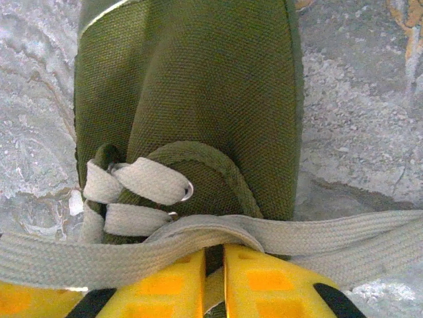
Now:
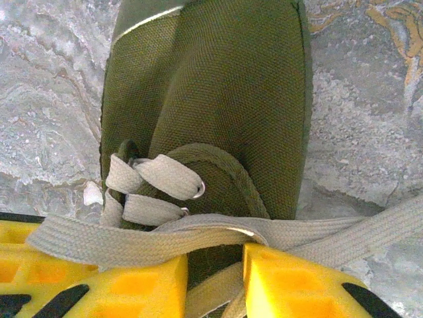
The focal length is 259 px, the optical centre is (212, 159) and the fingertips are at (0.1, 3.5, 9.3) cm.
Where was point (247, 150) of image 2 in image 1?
[236, 144]
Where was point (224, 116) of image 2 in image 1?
[207, 109]
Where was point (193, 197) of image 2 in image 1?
[181, 200]
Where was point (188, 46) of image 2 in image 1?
[160, 33]
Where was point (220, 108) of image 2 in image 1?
[201, 100]
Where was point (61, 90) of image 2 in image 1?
[36, 95]
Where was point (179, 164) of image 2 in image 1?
[161, 166]
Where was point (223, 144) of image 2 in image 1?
[209, 140]
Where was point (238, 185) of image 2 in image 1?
[229, 182]
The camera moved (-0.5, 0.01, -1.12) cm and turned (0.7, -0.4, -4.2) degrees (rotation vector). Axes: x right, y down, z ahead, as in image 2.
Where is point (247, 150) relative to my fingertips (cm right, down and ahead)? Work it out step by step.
In image 1: (236, 144)
Lens distortion: small
With the camera's turn undone = (236, 144) rotated by (-0.7, 0.4, 4.2) degrees = (239, 149)
Parallax in x = 239 - 247 = -8 px, too small to triangulate
Depth ≈ 9.2 cm
Right of the camera = (x - centre x) · depth / focal length = (247 - 212) · 9.2 / 259 = 1.2 cm
Down from the camera = (y - centre y) · depth / focal length = (150 - 159) · 9.2 / 259 = -0.3 cm
From the fingertips = (right, down, depth) - fingertips = (1.2, -0.3, 9.2) - (0.1, 3.5, 9.3) = (1.1, -3.8, -0.1) cm
Between the fingers? no
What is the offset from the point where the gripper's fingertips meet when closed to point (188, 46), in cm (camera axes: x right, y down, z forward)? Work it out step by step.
In image 1: (160, 33)
Lens distortion: small
With the camera's turn undone = (160, 33) rotated by (-0.7, 0.4, 4.2) degrees = (171, 34)
Parallax in x = 171 - 188 = -17 px
Pixels from centre = 171 - 212 = -41 px
Depth = (focal length · move right - pixels from centre · move ahead) / parallax = (259 · (-0.5) - (-41) · (-1.12)) / (-17) = (-129.5 - 45.92) / (-17) = -175.42 / (-17) = 10.3 cm
Right of the camera = (x - centre x) · depth / focal length = (188 - 212) · 10.3 / 259 = -1.0 cm
Down from the camera = (y - centre y) · depth / focal length = (46 - 159) · 10.3 / 259 = -4.5 cm
From the fingertips = (right, down, depth) - fingertips = (-1.0, -4.5, 10.3) - (0.1, 3.5, 9.3) = (-1.1, -8.0, 1.0) cm
Between the fingers? no
